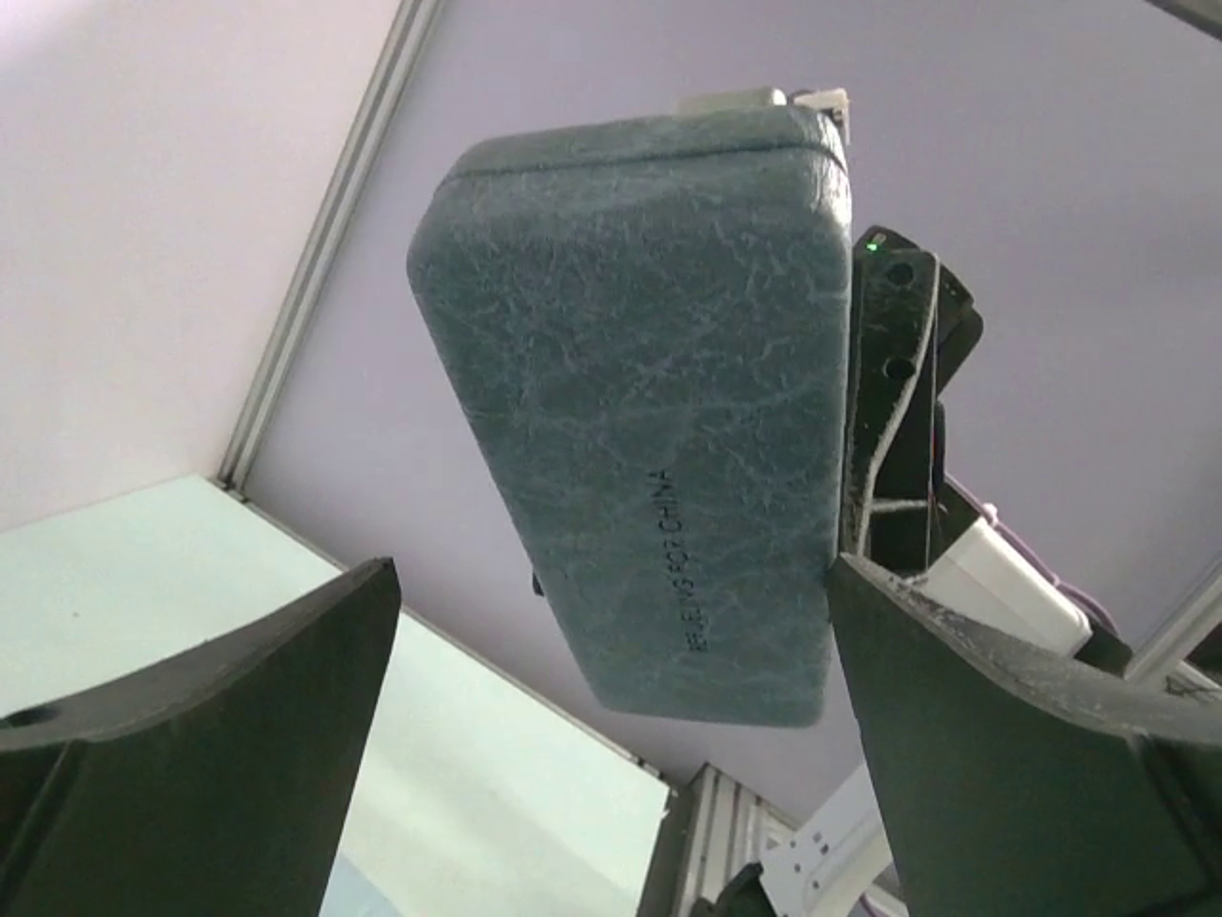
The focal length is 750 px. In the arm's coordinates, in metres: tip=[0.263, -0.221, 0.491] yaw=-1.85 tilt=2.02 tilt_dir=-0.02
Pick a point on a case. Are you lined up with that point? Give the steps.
Case: pixel (640, 423)
Spot straight below the gripper: (608, 553)
Offset right in the image ≈ -0.008 m (as if seen from straight overhead; perspective puts the point's pixel right of the landing spot)
Offset up in the image ≈ -0.011 m (as if seen from straight overhead; perspective puts the point's pixel above the landing spot)
Image right, in the arm's axes = (cos(yaw), sin(yaw)) = (cos(-1.85), sin(-1.85)) = (-0.276, -0.961)
Image up, in the arm's axes = (-sin(yaw), cos(yaw)) = (0.961, -0.276)
Move = offset right × image right + offset up × image up = -0.008 × (-0.276, -0.961) + (-0.011) × (0.961, -0.276) = (-0.008, 0.011) m
Target = tip + move = (0.263, -0.221) + (-0.008, 0.011) = (0.255, -0.210) m
Length of the move = √((-0.008)² + 0.011²) = 0.014 m
Lined up (within 0.02 m)? 0.014 < 0.02, so yes
